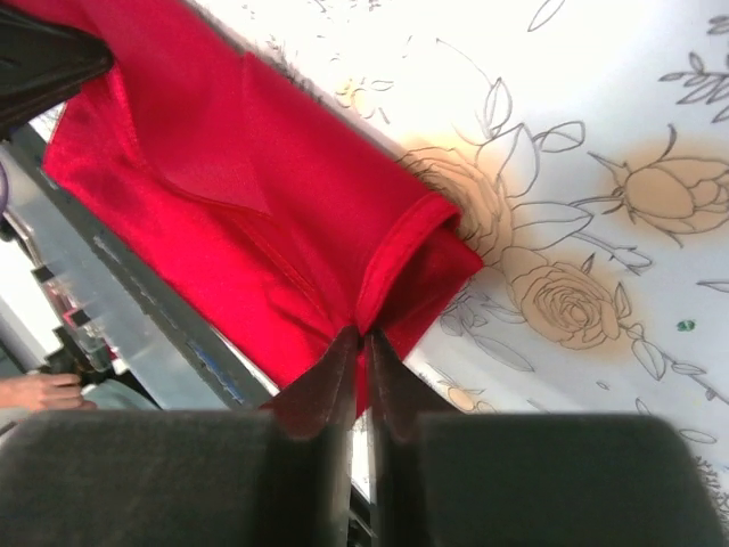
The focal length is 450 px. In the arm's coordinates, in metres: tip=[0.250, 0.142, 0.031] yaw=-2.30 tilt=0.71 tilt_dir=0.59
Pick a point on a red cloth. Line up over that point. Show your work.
Red cloth: pixel (287, 228)
Spot straight below the gripper: (399, 301)
Gap right in the picture ≈ -0.038 m
Gap up in the picture ≈ 0.024 m
Picture right, in the arm's axes = (cos(yaw), sin(yaw)) = (cos(-2.30), sin(-2.30)) = (-0.666, -0.746)
Picture up, in the arm's axes = (-sin(yaw), cos(yaw)) = (0.746, -0.666)
Move = gap right · picture right + gap up · picture up = -0.038 · (-0.666, -0.746) + 0.024 · (0.746, -0.666) = (0.043, 0.012) m
Goal = tip + move = (0.250, 0.142) + (0.043, 0.012) = (0.293, 0.154) m
Length of the move = √(0.043² + 0.012²) = 0.045 m
Lined up already (within 0.02 m)? 0.045 ≥ 0.02, so no
